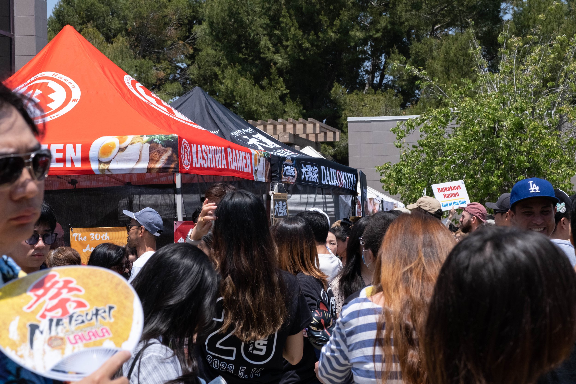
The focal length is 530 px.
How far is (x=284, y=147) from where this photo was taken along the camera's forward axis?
32.0 ft

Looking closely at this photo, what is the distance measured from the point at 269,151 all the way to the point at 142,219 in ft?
14.8

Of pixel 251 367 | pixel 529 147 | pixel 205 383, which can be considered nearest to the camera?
pixel 205 383

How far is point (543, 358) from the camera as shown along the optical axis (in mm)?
1204

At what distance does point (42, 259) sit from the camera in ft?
11.2

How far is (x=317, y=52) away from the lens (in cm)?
2686

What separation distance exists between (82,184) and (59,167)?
146cm

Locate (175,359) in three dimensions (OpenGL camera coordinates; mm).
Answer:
(-374, -560, -1761)

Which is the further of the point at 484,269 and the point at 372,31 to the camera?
the point at 372,31

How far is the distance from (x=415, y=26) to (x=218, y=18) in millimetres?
10173

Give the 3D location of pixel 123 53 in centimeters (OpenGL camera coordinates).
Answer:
(-763, 642, -2447)

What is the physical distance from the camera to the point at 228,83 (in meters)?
25.6

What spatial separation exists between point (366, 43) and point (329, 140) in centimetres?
1004

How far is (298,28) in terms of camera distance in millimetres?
26688

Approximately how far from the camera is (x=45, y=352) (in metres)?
1.01

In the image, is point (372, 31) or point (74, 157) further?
point (372, 31)

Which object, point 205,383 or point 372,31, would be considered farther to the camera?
point 372,31

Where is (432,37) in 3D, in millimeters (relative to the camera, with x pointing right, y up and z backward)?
(7405, 7894, -26984)

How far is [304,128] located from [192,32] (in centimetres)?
1450

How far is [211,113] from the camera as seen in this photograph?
954 centimetres

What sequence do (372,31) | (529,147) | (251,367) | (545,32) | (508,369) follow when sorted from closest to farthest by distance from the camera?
(508,369)
(251,367)
(529,147)
(545,32)
(372,31)

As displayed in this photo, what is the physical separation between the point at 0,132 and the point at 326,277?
296 cm

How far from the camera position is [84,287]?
1089mm
